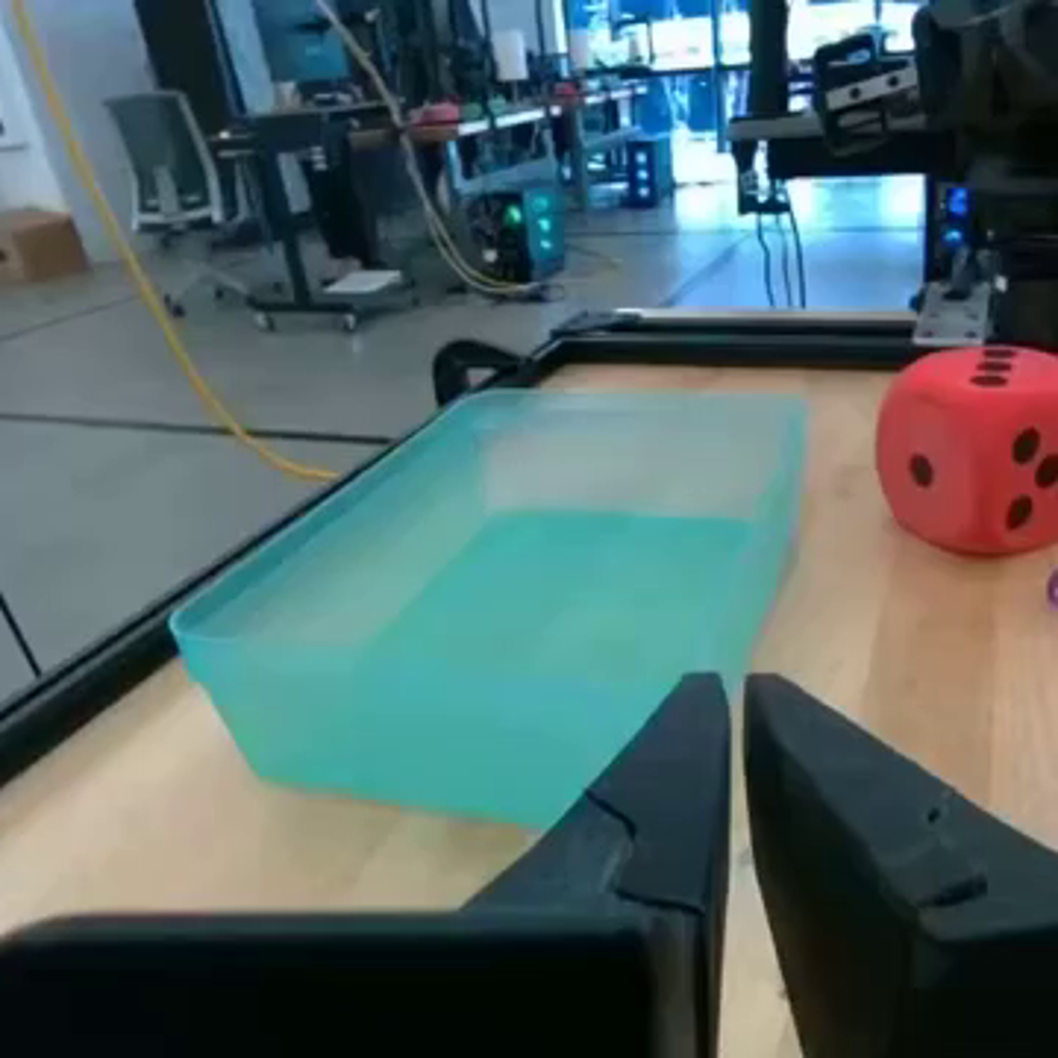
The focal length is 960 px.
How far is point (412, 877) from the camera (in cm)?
30.2
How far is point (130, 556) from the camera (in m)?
2.424
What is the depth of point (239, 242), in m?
5.037
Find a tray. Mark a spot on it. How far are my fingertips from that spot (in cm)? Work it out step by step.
Where the fingertips would meet: pixel (731, 704), depth ≈ 11.0 cm
Tray: pixel (492, 621), depth ≈ 43.5 cm
Ahead = object depth - fingertip depth = 43.5 - 11.0 = 32.5 cm
Right of the fingertips ≈ -7.9 cm
Down from the fingertips ≈ 1.9 cm
Straight-line distance = √(ahead² + right² + down²) = √(32.5² + (-7.9)² + 1.9²) = 33.5 cm
